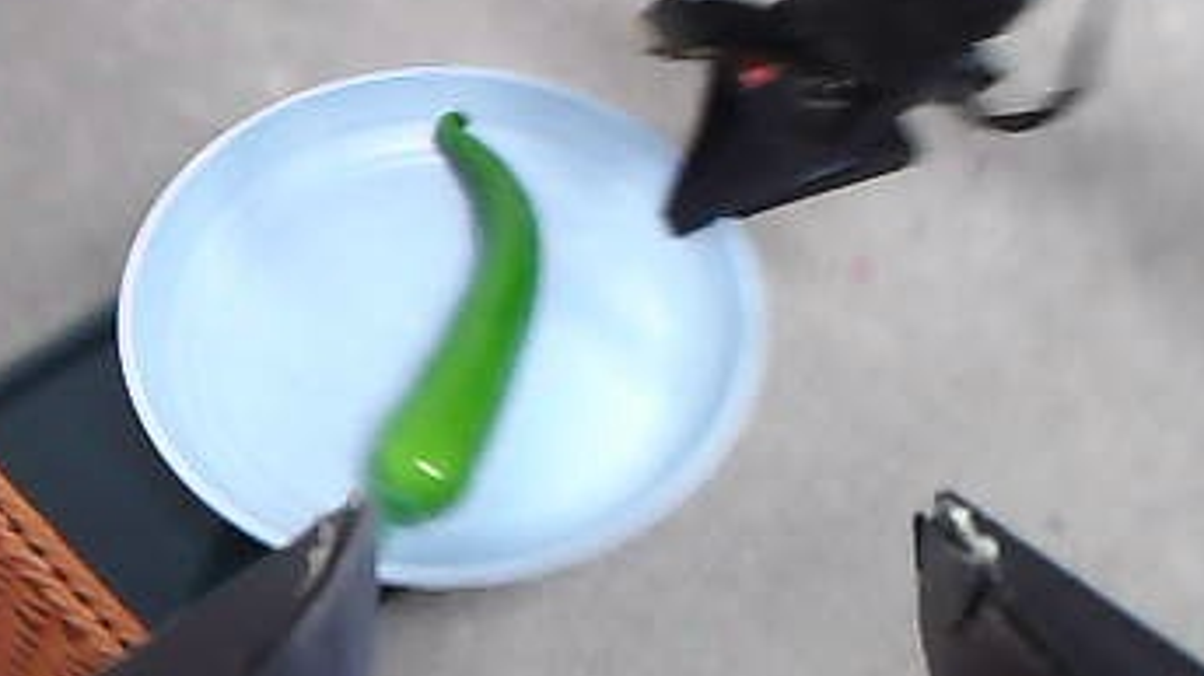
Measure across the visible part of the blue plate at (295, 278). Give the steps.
True span ≈ 23.2 cm
Opposite edges: (146, 228), (739, 421)
Span in pixels = sqrt((739 - 146)^2 + (421 - 228)^2) = 624 px
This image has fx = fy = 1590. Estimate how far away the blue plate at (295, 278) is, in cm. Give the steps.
Depth = focal length * true span / span in pixels = 1590 * 23.2 / 624 = 59.1 cm
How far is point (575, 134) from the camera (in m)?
0.656
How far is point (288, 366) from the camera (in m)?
0.577
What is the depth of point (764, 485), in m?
0.575
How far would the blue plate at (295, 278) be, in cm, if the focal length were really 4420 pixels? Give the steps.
Depth = focal length * true span / span in pixels = 4420 * 23.2 / 624 = 164.3 cm
